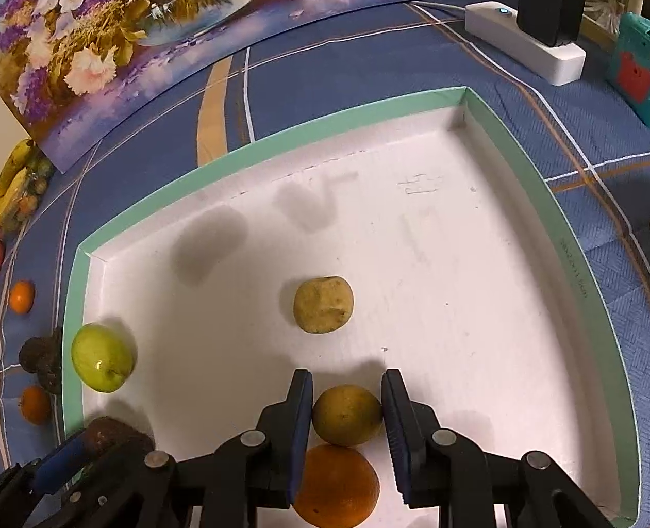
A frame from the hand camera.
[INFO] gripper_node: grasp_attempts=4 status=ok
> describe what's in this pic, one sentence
A black two-finger gripper reaches over a white tray with a green rim holding several round fruit- or potato-like items, on a blue cloth with white and brown stripes.
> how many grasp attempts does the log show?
4 attempts
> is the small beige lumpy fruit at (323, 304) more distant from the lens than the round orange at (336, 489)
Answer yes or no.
Yes
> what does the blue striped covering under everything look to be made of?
Woven fabric
